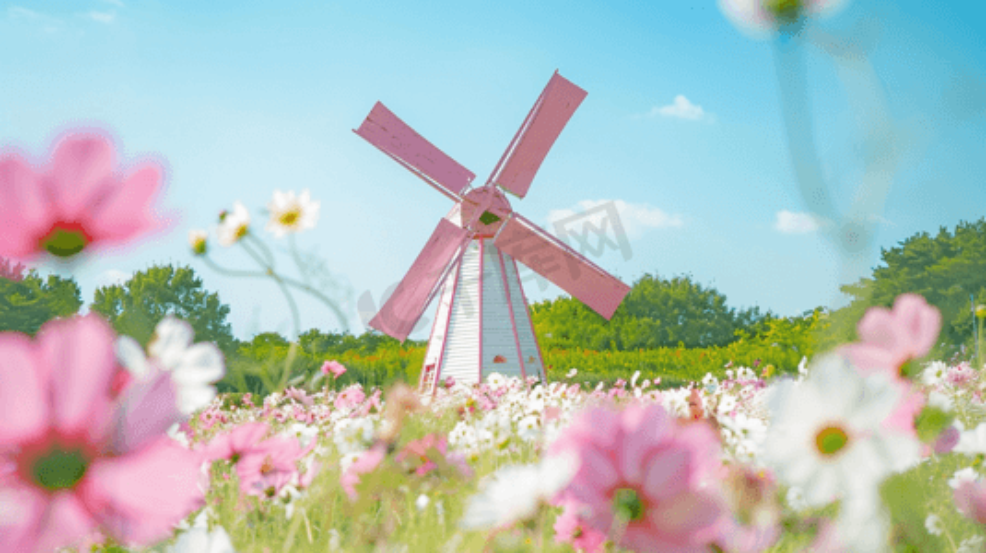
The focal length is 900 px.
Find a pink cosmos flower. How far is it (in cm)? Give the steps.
Pixel: (894, 334)
Opposite edges: (852, 360), (937, 310)
Apparent span = sqrt((937 - 852)^2 + (360 - 310)^2) = 99 px
True span: about 6.3 cm
Distance = focal length * true span / apparent span = 900 * 6.3 / 99 = 57.3 cm
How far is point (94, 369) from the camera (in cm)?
49.1
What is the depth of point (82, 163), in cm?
50.8
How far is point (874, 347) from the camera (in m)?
0.581
